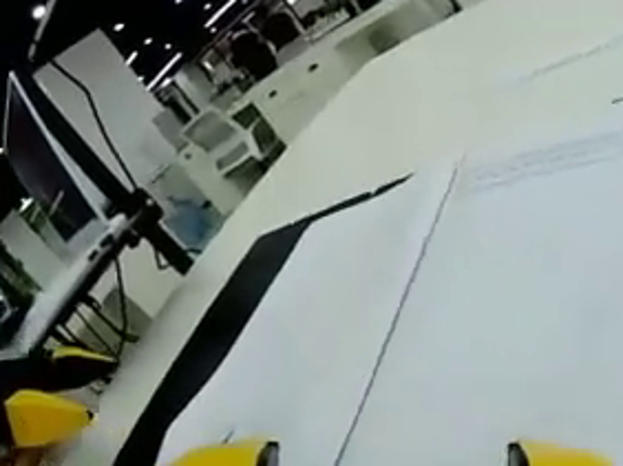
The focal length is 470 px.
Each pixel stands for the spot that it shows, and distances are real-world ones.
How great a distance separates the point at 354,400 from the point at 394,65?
2.662 feet

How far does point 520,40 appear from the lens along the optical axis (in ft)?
1.718

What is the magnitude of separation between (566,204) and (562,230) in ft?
0.071

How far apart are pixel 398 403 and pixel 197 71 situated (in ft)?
19.065

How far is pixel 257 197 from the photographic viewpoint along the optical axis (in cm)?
75.0

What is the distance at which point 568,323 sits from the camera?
16.7 centimetres

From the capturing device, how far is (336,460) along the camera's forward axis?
7.84 inches

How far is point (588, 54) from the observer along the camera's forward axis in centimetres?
36.8

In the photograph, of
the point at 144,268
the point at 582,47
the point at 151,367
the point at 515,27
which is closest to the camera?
the point at 582,47

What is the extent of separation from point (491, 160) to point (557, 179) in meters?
0.076

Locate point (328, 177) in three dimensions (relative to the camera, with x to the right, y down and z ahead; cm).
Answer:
(2.0, -6.8, 57.8)

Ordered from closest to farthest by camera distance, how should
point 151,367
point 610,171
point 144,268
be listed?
point 610,171
point 151,367
point 144,268

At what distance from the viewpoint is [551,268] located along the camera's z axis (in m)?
0.199

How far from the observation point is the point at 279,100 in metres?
2.898

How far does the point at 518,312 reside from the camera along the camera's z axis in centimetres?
19.3

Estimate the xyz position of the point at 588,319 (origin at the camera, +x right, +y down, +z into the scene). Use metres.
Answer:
(0.110, 0.035, 0.161)

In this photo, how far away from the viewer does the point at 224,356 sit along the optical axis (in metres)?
0.388

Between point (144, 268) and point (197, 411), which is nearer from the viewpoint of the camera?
point (197, 411)

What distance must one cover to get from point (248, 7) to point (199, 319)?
5743mm

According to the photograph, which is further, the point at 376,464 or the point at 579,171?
the point at 579,171

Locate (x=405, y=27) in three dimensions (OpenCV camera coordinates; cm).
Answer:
(64.0, -149.8, 311.5)

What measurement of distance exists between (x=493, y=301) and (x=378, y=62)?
36.73 inches

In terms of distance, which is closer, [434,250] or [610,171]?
[610,171]
